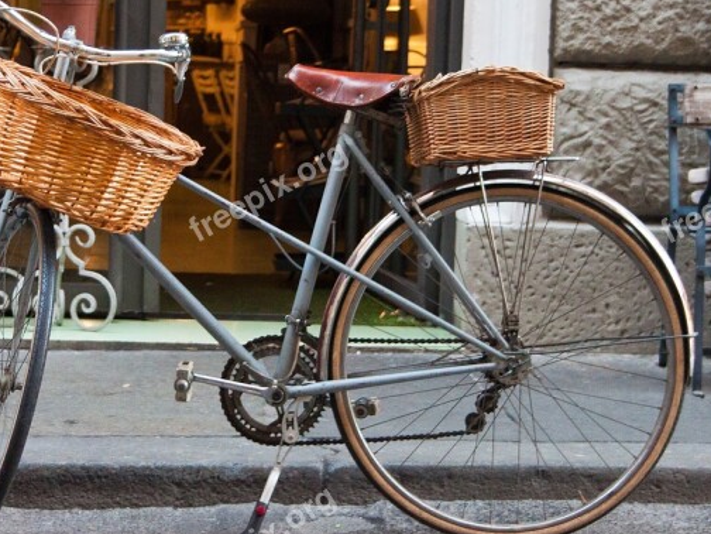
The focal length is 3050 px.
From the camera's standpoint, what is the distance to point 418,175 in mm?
13308

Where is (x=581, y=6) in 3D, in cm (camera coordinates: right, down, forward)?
(86, -99, 1156)

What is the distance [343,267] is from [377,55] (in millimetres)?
6081

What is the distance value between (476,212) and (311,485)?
895 millimetres

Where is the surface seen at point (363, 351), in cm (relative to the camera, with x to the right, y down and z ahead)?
(2, 24, 890)

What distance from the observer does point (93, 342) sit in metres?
11.7

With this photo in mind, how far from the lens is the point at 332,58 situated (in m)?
17.1

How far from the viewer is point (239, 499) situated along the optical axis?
855 centimetres

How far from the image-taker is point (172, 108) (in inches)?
717

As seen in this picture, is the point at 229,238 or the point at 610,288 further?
the point at 229,238

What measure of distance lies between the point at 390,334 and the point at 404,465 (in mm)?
2275

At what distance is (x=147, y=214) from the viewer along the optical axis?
6.93m

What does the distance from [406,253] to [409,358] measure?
9.92 feet

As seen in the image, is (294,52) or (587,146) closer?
(587,146)

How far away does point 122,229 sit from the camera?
6.88m

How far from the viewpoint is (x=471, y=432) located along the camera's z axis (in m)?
7.80

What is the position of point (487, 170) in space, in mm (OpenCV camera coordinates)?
(340, -249, 7854)

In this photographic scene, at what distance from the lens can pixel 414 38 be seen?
13.2 m

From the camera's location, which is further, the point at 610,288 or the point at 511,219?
the point at 610,288

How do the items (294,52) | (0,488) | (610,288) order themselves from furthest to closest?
(294,52) > (610,288) > (0,488)

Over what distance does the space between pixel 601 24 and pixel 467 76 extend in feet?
14.3

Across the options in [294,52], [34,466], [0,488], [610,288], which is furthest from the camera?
[294,52]

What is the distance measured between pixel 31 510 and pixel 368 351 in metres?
1.26
